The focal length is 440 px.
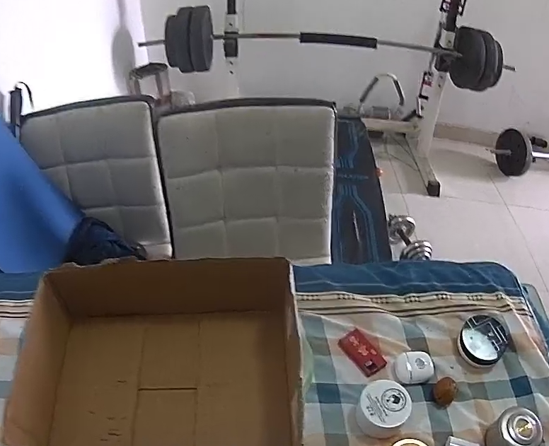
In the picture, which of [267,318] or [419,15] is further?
[419,15]

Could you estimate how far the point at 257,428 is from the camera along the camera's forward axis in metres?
0.494

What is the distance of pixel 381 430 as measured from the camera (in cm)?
47.6

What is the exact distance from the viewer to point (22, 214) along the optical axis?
0.921 meters

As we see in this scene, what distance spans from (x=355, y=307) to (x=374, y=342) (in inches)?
2.46

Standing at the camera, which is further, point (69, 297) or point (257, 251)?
point (257, 251)

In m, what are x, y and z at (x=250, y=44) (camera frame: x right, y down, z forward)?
(-0.118, -0.940, 2.133)

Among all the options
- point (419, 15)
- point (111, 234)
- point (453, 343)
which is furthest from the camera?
point (419, 15)

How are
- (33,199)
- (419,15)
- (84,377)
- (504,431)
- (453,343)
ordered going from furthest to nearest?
(419,15)
(33,199)
(453,343)
(84,377)
(504,431)

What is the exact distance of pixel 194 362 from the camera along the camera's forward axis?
56.3cm

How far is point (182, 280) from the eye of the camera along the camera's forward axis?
0.576 meters

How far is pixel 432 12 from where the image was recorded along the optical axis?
2.013 metres

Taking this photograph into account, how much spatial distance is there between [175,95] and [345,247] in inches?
49.20

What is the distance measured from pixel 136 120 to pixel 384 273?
2.230ft

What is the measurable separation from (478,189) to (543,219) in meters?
0.397

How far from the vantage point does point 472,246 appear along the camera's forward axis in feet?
6.008

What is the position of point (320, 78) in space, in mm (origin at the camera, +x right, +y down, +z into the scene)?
(243, -795, 2257)

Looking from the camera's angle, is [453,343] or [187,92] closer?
[453,343]

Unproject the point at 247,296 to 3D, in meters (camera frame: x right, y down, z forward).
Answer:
(-0.037, 0.103, 0.605)

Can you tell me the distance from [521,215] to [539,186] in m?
0.423

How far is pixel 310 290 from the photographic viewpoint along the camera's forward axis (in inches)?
25.74

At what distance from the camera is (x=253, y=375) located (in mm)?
550

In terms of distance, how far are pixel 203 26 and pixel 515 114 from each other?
1.906 metres
